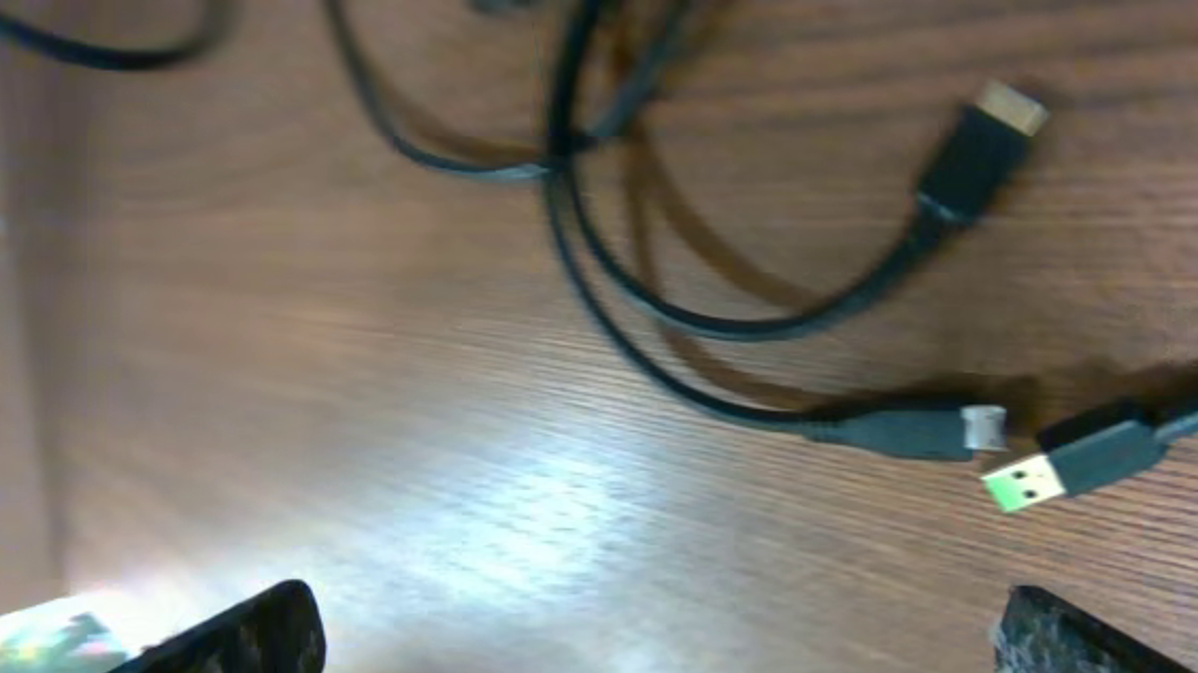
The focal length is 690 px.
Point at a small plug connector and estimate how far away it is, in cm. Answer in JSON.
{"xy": [986, 150], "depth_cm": 14.3}
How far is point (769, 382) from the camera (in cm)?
18.8
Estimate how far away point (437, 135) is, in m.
0.26
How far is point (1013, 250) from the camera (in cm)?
14.8
